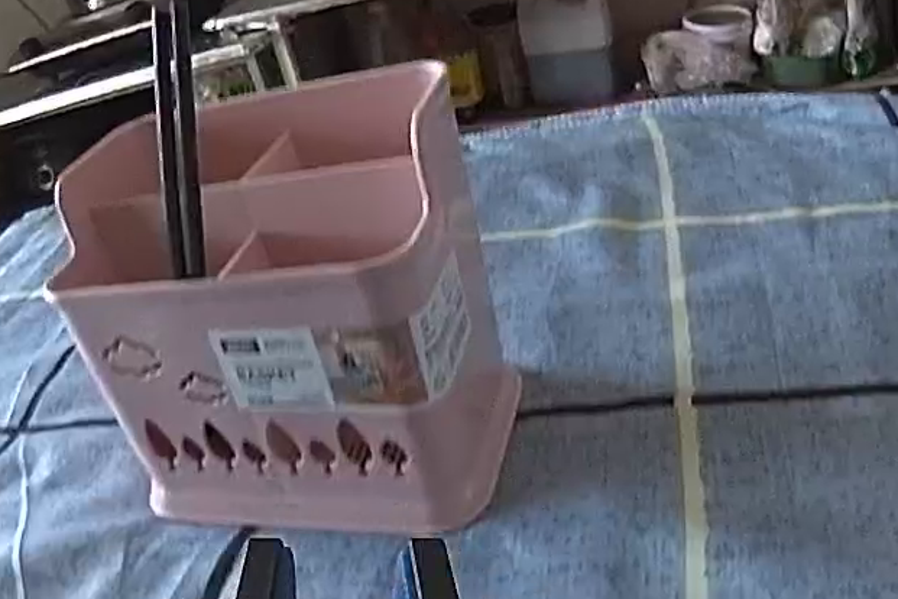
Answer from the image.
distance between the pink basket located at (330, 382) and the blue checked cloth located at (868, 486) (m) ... 0.184
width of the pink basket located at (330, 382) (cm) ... 14.8
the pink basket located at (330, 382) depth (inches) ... 11.4
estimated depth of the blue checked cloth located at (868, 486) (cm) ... 25.4
